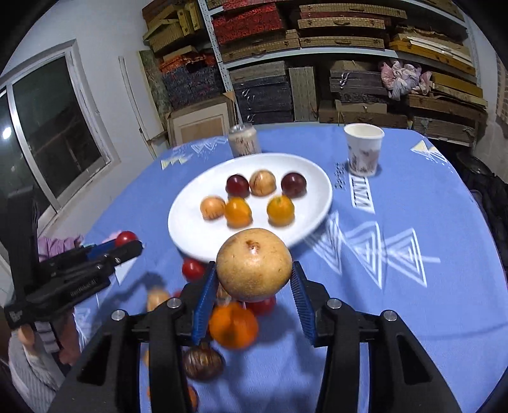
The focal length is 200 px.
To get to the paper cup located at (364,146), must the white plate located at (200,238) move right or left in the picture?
right
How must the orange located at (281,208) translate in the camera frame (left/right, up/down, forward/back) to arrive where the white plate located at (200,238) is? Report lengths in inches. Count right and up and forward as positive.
(-4, -2, 1)
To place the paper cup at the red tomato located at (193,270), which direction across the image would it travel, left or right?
left
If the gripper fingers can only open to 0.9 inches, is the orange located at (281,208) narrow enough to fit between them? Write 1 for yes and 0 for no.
0
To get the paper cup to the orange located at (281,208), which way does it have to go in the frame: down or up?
down
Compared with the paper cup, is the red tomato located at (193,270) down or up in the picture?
down
